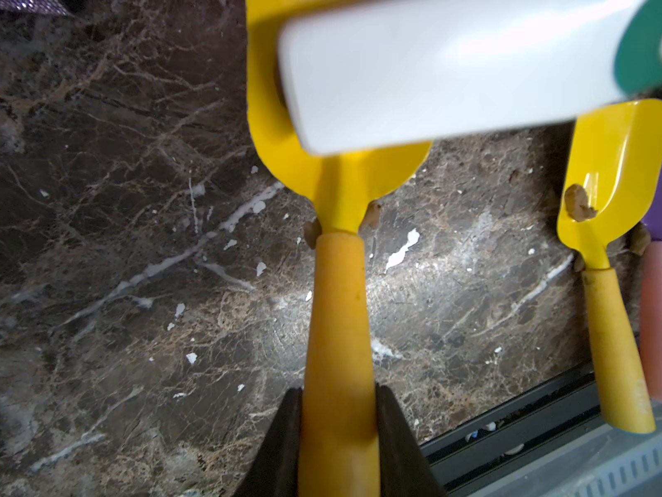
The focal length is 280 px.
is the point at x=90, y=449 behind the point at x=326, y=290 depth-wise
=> Yes
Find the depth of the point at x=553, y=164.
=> 189 mm
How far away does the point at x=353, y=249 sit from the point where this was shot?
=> 93 mm
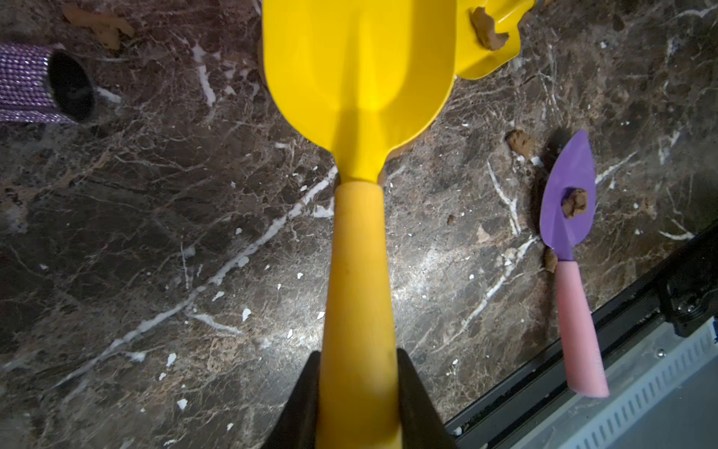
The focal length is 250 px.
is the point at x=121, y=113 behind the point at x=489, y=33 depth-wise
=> No
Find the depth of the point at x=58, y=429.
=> 159 mm
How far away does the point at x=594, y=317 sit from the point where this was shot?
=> 259 mm
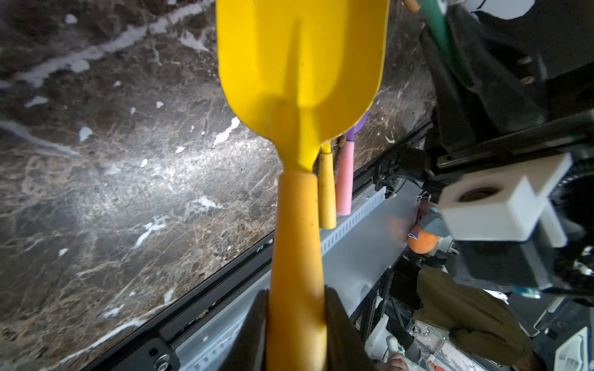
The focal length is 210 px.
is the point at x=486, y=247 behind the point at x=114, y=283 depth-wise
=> No
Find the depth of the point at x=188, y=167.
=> 176 mm
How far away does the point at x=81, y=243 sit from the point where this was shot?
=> 144 mm
